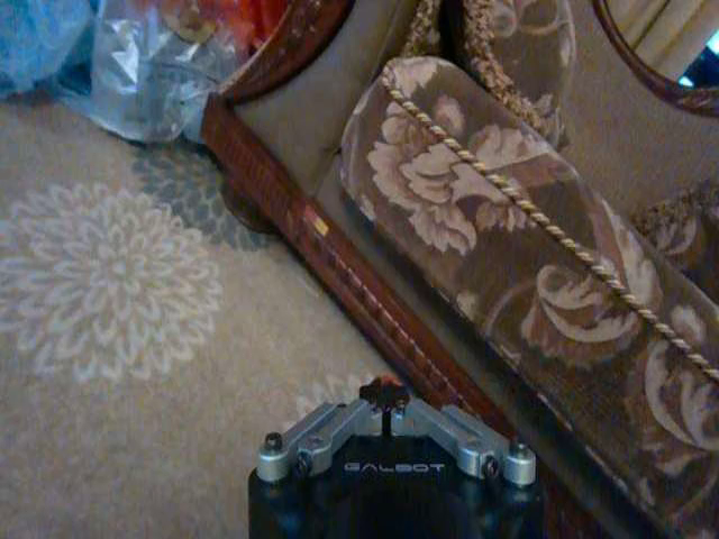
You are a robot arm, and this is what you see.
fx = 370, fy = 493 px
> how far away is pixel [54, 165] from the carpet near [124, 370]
Approximately 33.3 cm
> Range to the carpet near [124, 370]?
Approximately 51.7 cm
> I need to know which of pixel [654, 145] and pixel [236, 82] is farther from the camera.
Pixel [654, 145]
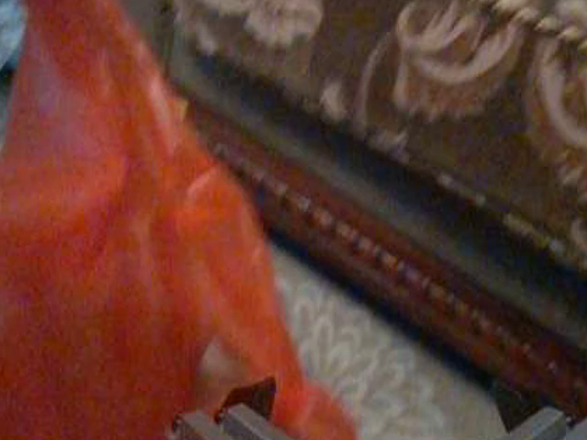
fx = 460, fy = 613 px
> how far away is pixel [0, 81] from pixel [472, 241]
Approximately 89.9 cm
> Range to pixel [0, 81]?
Approximately 95.5 cm
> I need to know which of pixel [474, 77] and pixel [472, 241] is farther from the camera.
Pixel [472, 241]
